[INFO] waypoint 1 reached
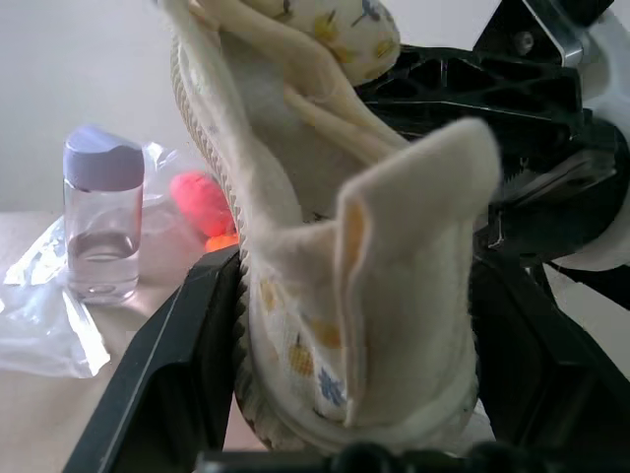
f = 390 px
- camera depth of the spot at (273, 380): 6 centimeters
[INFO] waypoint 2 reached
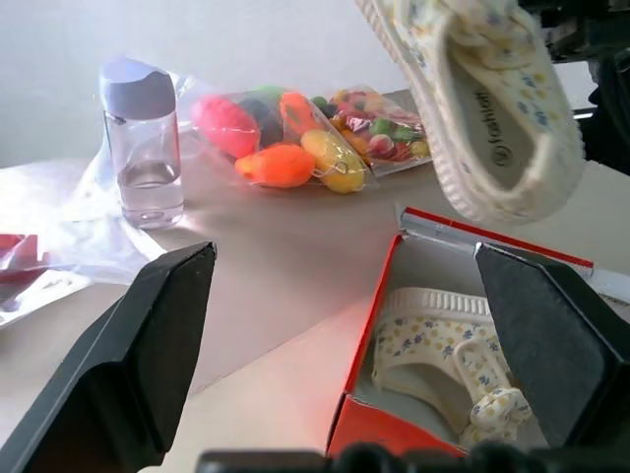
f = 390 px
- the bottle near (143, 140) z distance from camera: 30 centimeters
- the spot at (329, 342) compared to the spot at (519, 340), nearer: the spot at (519, 340)
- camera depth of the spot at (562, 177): 12 centimeters
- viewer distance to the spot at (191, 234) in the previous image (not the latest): 38 centimeters
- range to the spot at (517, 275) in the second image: 8 centimeters
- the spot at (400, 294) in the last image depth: 26 centimeters
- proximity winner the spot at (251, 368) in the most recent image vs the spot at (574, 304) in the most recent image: the spot at (574, 304) in the most recent image
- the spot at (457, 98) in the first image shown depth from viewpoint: 9 centimeters
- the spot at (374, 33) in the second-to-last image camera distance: 8 centimeters
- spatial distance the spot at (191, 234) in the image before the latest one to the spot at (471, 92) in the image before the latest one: 33 centimeters
